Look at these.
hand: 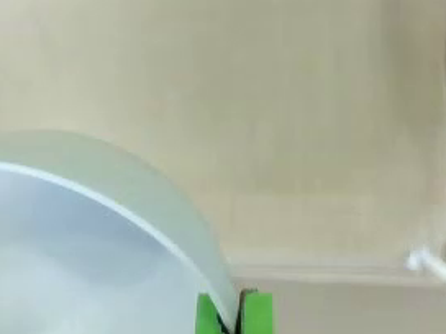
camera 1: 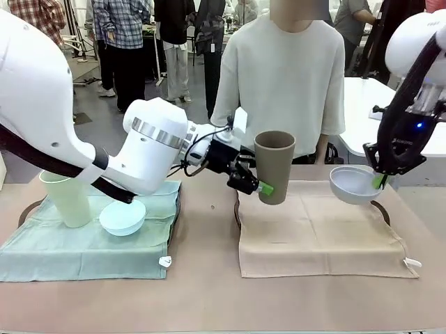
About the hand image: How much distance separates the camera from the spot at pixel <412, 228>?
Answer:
319 mm.
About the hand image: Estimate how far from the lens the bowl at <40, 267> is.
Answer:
186 mm.
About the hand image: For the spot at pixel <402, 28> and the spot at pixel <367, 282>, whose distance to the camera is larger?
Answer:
The spot at pixel <367, 282>.
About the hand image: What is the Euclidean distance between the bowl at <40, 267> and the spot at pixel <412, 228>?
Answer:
211 mm.
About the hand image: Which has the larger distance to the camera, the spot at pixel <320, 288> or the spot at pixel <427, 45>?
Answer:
The spot at pixel <320, 288>.
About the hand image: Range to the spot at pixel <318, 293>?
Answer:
360 mm.
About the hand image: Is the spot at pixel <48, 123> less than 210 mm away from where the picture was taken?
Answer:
No.
